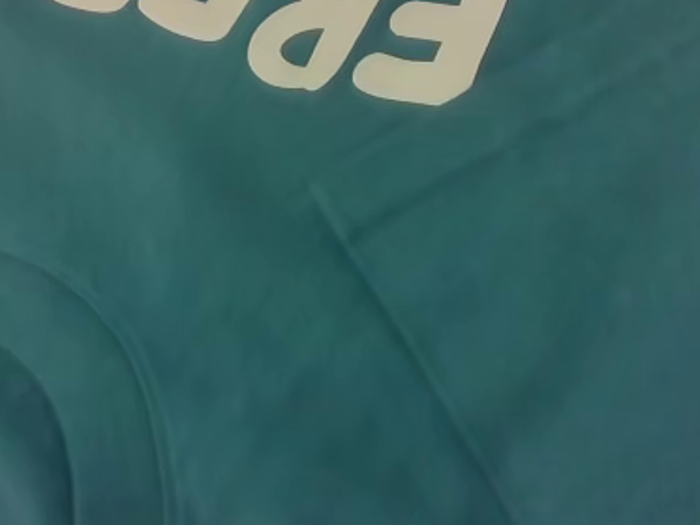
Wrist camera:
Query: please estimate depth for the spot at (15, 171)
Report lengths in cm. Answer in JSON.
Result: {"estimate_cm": 34.2}
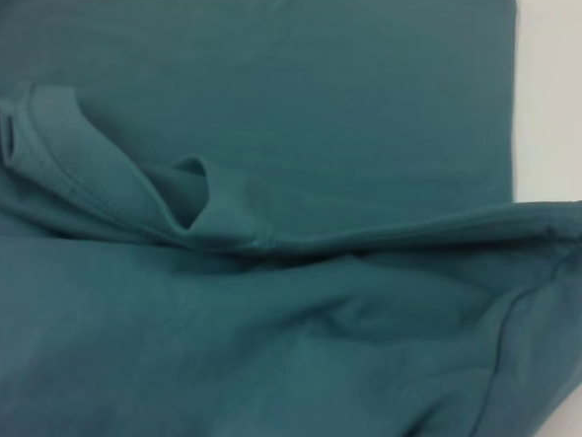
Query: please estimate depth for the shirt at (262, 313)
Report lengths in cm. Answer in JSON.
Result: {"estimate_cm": 25.2}
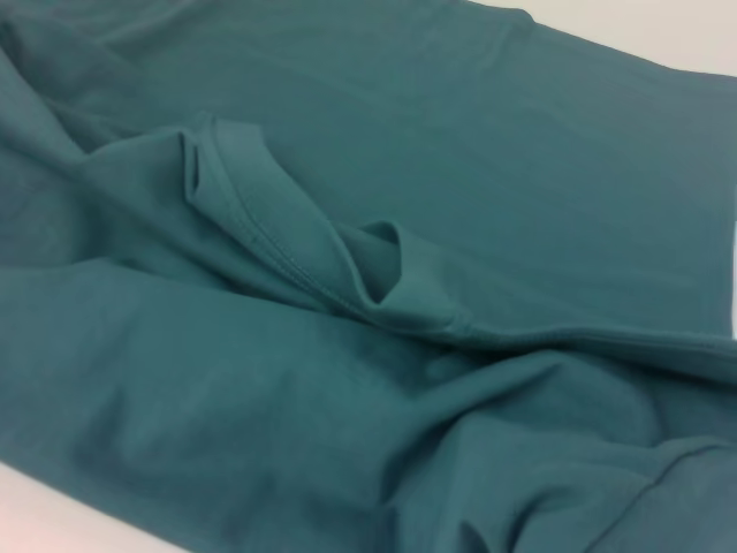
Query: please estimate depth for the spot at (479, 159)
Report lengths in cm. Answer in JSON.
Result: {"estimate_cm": 38.6}
